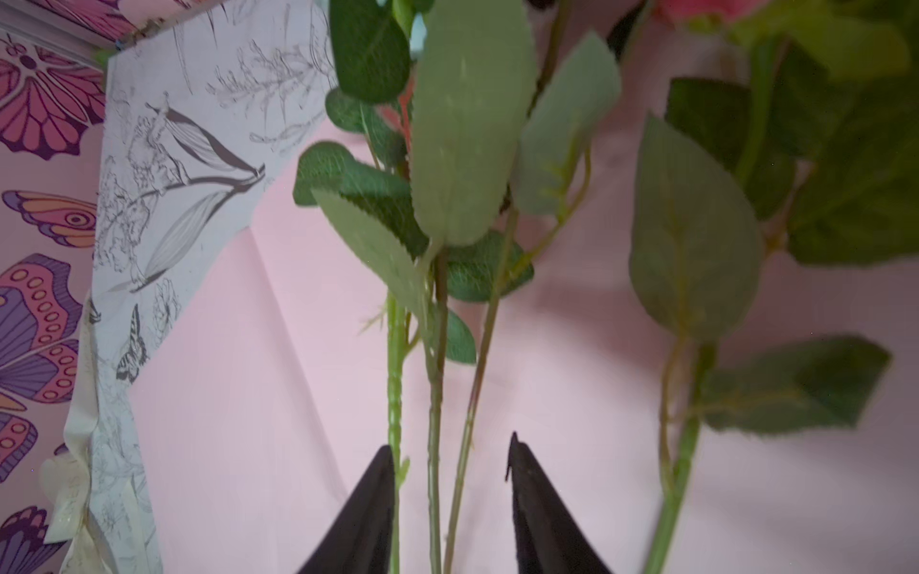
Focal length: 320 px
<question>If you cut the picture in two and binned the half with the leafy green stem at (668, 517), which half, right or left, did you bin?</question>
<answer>Right</answer>
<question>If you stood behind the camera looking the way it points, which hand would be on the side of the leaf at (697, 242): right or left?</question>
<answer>Right</answer>
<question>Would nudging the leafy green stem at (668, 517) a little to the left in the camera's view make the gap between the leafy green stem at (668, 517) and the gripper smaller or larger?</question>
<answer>Smaller</answer>
